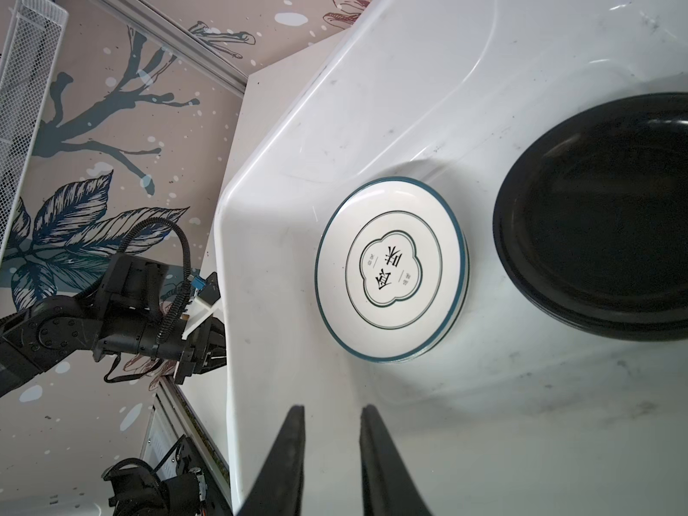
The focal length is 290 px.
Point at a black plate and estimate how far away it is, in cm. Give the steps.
Position in the image: (621, 207)
Opposite edges: (619, 100), (619, 337)
Size in the image = 337 − 100 = 237 px
Physical size ≈ 15.0 cm
Distance = focal length × physical size ÷ size in the image = 290 × 15.0 ÷ 237 = 18.4 cm
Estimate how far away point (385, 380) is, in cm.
31.1
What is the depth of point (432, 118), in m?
0.299
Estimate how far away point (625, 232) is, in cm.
19.8
